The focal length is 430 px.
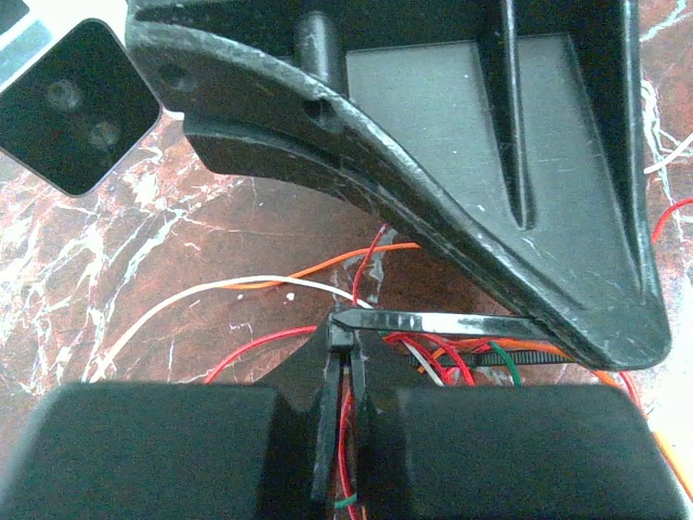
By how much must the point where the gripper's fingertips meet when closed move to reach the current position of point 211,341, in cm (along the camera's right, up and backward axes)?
(-5.2, -1.7, -3.2)

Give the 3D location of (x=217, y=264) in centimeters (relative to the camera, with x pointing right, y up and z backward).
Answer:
(-6.2, -0.2, -20.0)

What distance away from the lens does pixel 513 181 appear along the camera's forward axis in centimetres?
8.5

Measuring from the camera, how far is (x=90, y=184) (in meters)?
0.133

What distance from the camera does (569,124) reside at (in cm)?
9.0

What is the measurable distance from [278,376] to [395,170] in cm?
4.7

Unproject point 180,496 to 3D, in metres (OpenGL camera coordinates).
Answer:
(-0.012, -0.016, -0.029)

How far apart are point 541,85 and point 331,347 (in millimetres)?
76

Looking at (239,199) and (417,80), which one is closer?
(417,80)

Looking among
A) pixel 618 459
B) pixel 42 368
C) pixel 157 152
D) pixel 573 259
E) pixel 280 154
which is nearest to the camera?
pixel 618 459

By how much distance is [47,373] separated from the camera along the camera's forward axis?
20.1 cm

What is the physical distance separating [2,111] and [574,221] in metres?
0.135

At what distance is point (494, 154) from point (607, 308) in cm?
3.8

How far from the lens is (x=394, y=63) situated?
0.095 m

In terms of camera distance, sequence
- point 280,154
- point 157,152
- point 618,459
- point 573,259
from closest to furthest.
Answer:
point 618,459 < point 573,259 < point 280,154 < point 157,152

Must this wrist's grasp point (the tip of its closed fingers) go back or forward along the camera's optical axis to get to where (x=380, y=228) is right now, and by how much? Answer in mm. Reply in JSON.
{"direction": "forward", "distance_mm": 31}

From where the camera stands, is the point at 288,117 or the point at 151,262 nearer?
the point at 288,117

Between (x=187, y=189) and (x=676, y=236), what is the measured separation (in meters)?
0.219

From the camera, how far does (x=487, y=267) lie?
0.086 m

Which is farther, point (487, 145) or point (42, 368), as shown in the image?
point (42, 368)

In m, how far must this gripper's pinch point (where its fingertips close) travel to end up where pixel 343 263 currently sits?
0.034

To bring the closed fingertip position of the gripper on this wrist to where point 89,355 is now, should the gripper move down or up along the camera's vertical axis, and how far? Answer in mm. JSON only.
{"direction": "down", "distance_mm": 27}

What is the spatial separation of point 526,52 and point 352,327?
7.5 centimetres

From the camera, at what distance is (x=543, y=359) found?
0.140 m

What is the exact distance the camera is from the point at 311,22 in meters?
0.086

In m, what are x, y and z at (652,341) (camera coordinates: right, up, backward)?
(0.057, -0.015, -0.078)

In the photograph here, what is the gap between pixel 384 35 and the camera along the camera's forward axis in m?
0.092
